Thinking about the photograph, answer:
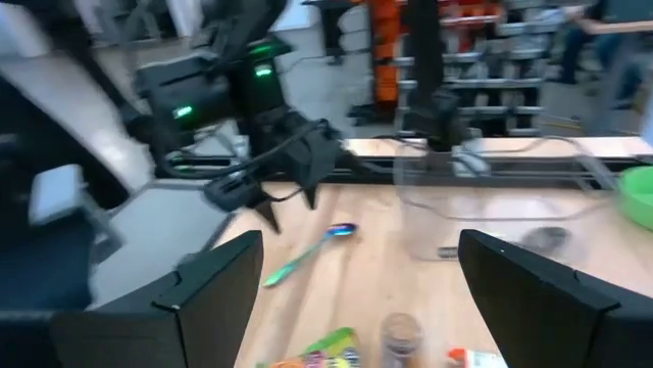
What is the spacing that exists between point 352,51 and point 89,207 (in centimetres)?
213.9

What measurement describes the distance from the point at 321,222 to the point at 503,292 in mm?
487

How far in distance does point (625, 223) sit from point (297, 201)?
510mm

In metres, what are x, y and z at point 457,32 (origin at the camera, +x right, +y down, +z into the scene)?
(0.739, -0.883, 1.877)

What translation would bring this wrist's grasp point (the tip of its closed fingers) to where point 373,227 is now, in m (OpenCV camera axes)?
(0.063, 0.047, 0.427)

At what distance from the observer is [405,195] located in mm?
592

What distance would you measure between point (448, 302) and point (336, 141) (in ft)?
0.80

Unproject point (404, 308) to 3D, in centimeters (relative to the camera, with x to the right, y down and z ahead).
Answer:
(9.4, 15.0, 40.8)

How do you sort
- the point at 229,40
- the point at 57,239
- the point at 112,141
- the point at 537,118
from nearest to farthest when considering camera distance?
1. the point at 229,40
2. the point at 57,239
3. the point at 537,118
4. the point at 112,141

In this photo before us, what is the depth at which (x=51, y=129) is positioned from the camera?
3.380 ft

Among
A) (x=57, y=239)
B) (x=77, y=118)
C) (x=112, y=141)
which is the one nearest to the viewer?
(x=57, y=239)

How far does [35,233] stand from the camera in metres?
1.11

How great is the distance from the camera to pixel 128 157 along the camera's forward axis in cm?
279.2

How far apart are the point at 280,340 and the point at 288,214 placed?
0.24m

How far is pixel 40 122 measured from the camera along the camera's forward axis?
1003 millimetres

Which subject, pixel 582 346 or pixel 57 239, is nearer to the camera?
pixel 582 346

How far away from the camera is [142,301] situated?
2.40 inches

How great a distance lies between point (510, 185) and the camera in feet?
1.88

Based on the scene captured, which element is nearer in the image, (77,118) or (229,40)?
(229,40)

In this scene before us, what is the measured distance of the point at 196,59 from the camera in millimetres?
298

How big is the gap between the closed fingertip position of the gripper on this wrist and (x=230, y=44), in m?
0.25

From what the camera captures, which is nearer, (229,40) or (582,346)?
(582,346)

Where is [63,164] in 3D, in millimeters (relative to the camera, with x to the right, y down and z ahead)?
(-843, -73, 1044)

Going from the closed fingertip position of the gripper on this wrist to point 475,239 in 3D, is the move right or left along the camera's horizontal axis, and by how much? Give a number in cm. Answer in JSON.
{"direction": "right", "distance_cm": 3.3}

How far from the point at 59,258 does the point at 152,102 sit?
1041 millimetres

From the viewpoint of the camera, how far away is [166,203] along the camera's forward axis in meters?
2.15

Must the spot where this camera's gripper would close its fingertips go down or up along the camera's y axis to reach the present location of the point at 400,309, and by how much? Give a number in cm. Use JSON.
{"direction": "down", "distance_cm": 13.2}
